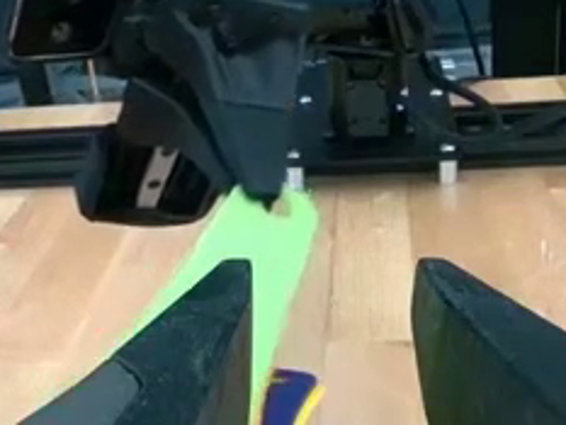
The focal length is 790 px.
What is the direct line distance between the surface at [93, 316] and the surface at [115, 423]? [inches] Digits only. 16.0
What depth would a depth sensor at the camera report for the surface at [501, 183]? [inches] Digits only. 21.4
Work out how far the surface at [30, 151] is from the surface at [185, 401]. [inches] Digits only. 23.6
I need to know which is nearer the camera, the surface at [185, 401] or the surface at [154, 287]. surface at [185, 401]
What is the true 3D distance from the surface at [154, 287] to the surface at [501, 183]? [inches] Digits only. 9.7
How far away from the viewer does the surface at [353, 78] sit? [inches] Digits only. 22.0
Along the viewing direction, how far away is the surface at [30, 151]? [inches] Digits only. 24.7
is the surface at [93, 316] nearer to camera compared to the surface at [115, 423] nope
